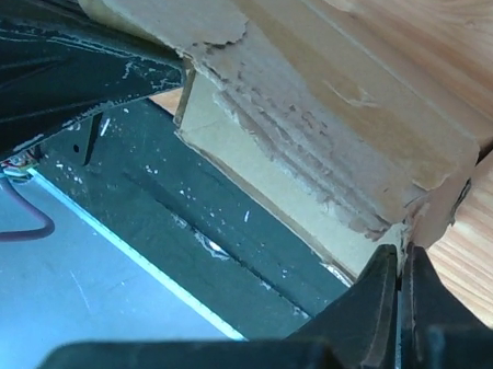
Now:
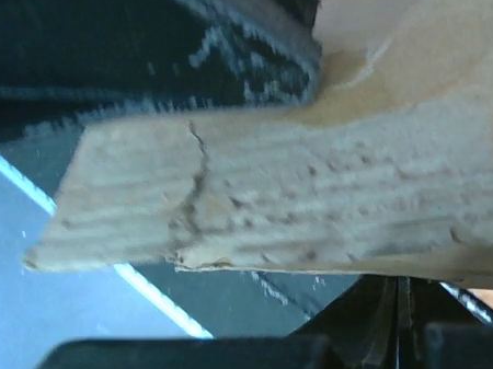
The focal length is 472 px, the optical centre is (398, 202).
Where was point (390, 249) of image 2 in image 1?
moved
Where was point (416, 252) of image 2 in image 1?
moved
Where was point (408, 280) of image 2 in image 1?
on the gripper
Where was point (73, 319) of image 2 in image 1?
hidden
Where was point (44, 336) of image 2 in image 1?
hidden
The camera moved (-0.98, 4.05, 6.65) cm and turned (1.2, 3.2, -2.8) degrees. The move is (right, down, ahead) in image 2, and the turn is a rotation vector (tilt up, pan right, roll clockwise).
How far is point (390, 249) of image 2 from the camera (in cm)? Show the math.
In image 1: it moved, so can't triangulate
Depth ≈ 7.5 cm
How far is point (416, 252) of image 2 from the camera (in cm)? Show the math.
In image 1: it moved, so can't triangulate
Depth ≈ 7.5 cm
